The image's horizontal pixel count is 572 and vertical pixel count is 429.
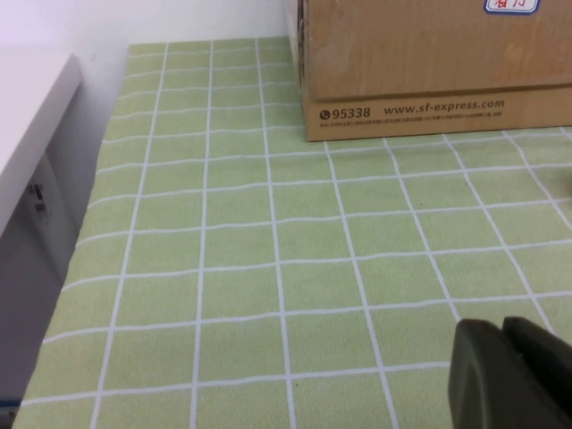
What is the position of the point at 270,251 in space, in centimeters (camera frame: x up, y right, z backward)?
(-1.9, -0.8, -35.0)

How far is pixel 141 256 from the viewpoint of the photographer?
35.1cm

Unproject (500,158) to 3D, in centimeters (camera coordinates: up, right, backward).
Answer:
(4.9, 16.8, -41.9)

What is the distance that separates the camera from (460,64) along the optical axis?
1.315 feet

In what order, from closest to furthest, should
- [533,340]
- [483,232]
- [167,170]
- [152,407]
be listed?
1. [533,340]
2. [152,407]
3. [483,232]
4. [167,170]

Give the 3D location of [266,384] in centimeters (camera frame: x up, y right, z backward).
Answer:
(-8.3, -0.8, -27.7)

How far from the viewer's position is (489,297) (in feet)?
1.037

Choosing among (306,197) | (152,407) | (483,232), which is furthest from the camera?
(306,197)

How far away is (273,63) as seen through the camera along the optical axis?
22.21 inches

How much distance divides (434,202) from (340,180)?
2.77 inches

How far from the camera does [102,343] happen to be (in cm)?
30.0

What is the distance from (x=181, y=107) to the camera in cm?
49.9

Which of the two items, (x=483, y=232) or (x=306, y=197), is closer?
(x=483, y=232)

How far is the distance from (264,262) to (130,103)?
253 millimetres

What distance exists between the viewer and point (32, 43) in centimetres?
60.2

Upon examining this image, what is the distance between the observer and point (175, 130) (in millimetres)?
469

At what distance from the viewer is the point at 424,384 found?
0.900ft

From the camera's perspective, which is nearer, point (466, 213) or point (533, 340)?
point (533, 340)

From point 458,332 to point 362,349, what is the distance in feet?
0.619

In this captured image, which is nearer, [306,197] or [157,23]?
[306,197]

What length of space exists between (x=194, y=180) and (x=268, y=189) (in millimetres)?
59

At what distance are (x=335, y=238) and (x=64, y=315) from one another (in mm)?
173

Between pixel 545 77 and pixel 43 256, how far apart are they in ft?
2.009
